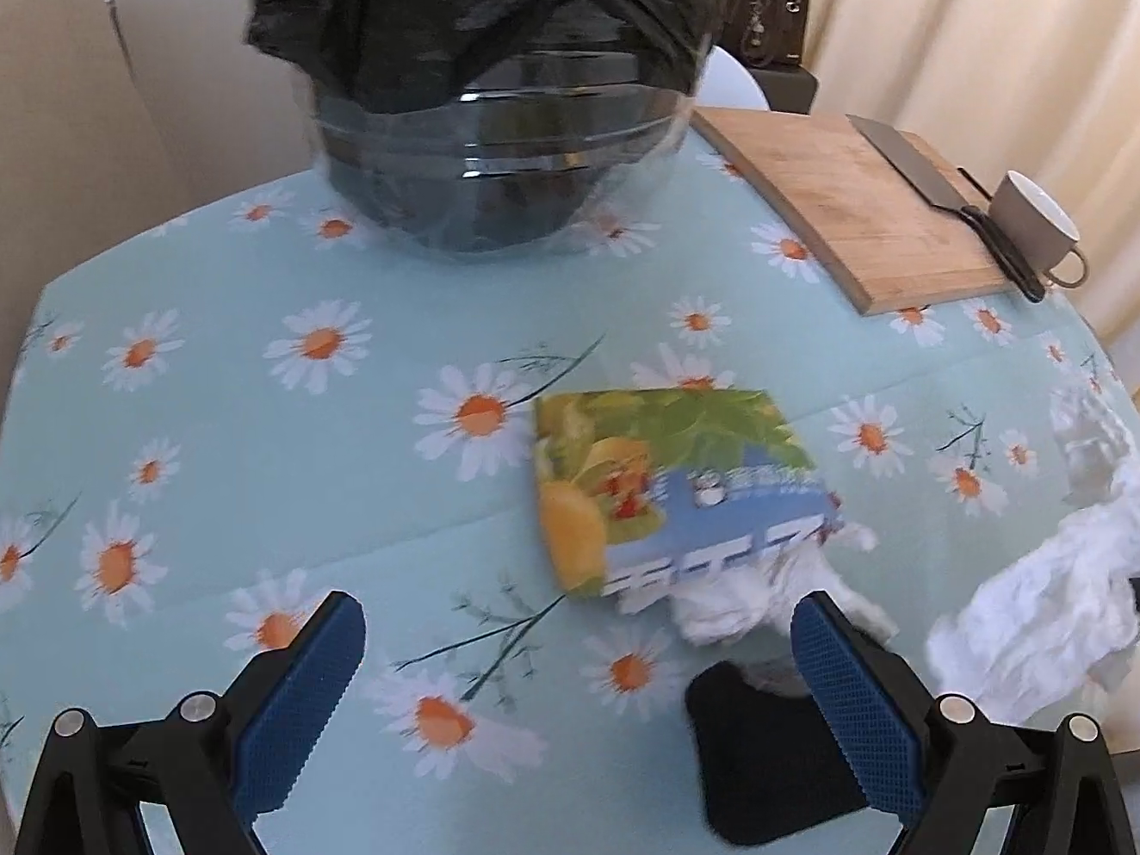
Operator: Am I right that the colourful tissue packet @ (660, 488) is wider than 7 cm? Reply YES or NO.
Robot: YES.
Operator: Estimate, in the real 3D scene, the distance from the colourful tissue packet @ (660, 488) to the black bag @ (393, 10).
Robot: 20.7 cm.
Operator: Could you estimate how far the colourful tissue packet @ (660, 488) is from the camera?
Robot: 18.7 cm.
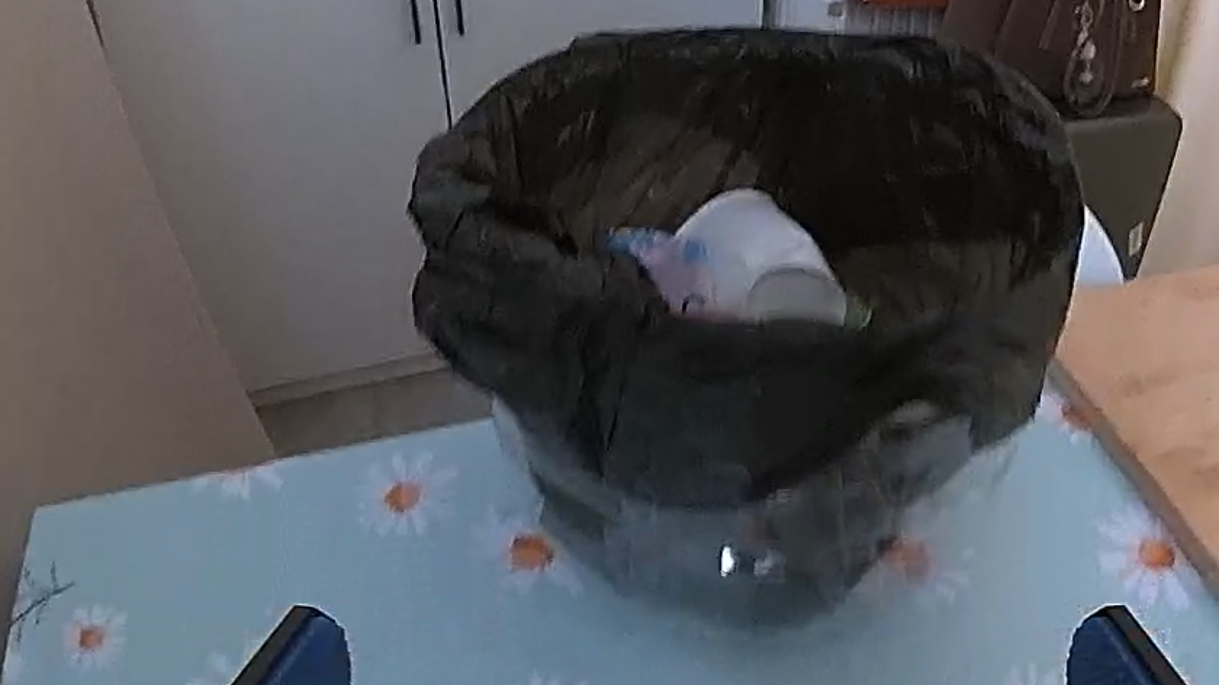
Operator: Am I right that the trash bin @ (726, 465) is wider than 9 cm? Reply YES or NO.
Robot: YES.
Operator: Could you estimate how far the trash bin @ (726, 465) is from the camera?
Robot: 26.4 cm.
